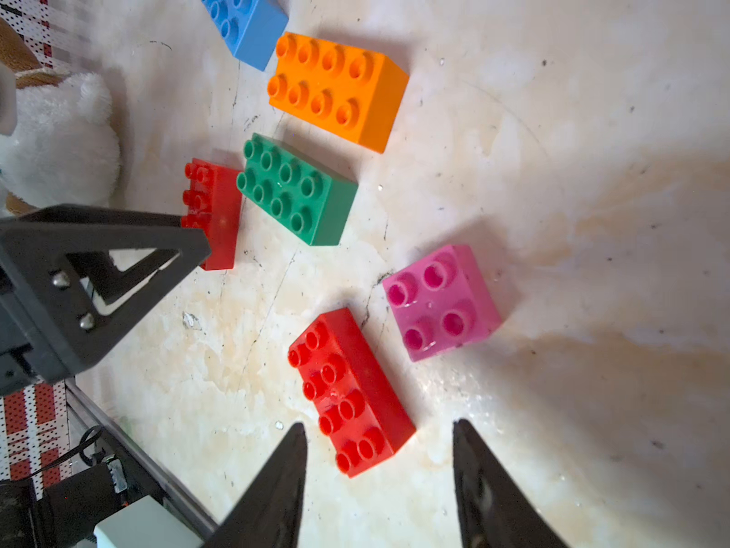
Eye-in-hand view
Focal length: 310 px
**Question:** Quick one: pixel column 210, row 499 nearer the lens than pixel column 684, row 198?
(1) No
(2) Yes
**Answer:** 1

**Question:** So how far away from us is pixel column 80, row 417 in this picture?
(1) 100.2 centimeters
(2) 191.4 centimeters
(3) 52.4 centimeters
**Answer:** 3

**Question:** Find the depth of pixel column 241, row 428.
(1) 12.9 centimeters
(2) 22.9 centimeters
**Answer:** 2

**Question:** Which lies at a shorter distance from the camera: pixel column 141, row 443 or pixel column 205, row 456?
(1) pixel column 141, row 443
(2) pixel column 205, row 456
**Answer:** 2

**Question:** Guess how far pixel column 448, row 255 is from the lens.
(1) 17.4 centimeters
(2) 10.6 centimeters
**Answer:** 2

